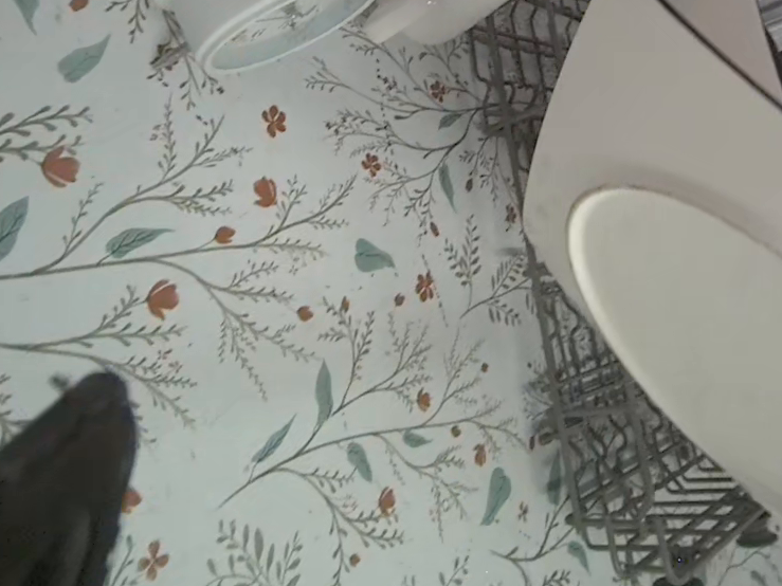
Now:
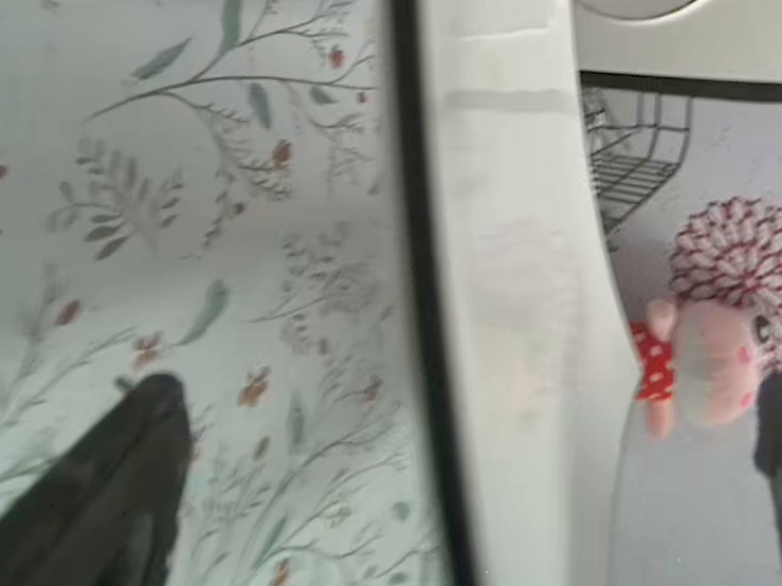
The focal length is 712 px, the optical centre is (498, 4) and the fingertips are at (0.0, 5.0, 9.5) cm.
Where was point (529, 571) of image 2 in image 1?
out of view
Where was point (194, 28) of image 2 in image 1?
[295, 409]
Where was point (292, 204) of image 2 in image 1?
[404, 548]
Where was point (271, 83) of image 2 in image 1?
[366, 439]
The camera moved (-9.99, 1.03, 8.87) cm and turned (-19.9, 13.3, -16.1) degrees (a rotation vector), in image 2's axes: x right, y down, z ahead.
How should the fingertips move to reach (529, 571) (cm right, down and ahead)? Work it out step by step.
Match in image 1: out of view, so can't triangulate
Depth by eye: about 8.5 cm
Right of the camera: about 0.4 cm
Down from the camera: about 6.4 cm
Offset = (right, down, depth) - fingertips = (0.4, 6.4, 8.5) - (0.0, 5.0, 9.5) = (0.4, 1.4, -1.0) cm
If I closed now, would that point be between the fingertips? yes
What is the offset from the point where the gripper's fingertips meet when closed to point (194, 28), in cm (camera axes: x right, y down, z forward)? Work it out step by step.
Match in image 1: (295, 409)
Lens distortion: small
Corrected for the turn = (295, 409) rotated by (19.9, -13.3, 16.1) degrees = (63, 63)
Shift in x = 63 - 194 = -131 px
Pixels from centre = 63 - 498 = -435 px
Depth = (focal length * move right - pixels from centre * move ahead) / shift = (712 * (-9.99) - (-435) * 8.87) / (-131) = (-7112.88 - (-3858.45)) / (-131) = -3254.43 / (-131) = 24.8 cm
Right of the camera = (x - centre x) * depth / focal length = (194 - 498) * 24.8 / 712 = -10.6 cm
Down from the camera = (y - centre y) * depth / focal length = (28 - 4) * 24.8 / 712 = 0.8 cm
Offset = (right, down, depth) - fingertips = (-10.6, 0.8, 24.8) - (0.0, 5.0, 9.5) = (-10.6, -4.2, 15.3) cm
If I closed now, would that point be between the fingertips? no
